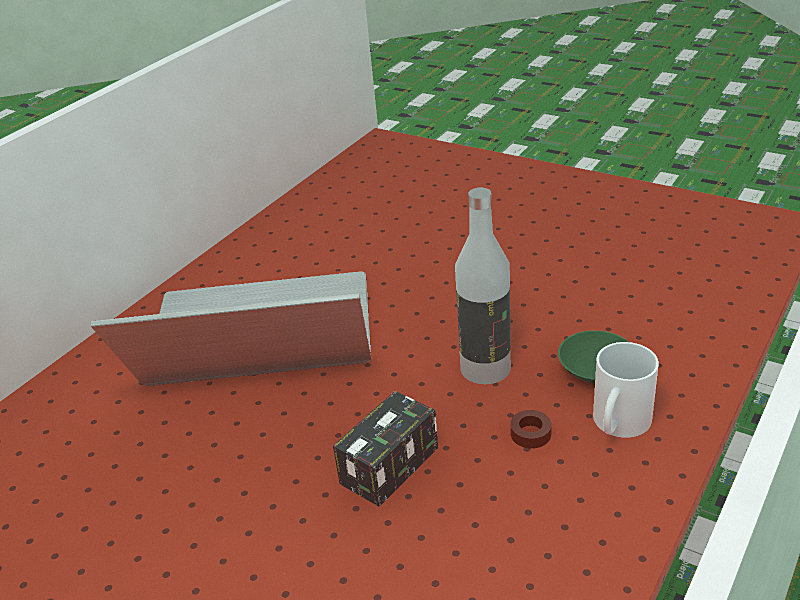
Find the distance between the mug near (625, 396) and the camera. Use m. ~1.16 meters
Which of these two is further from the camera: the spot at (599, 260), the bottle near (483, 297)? The spot at (599, 260)
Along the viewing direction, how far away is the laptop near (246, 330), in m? ~1.23 meters
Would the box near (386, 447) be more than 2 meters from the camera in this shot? No
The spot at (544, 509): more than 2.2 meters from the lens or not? No
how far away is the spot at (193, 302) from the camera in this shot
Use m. ~1.53 meters
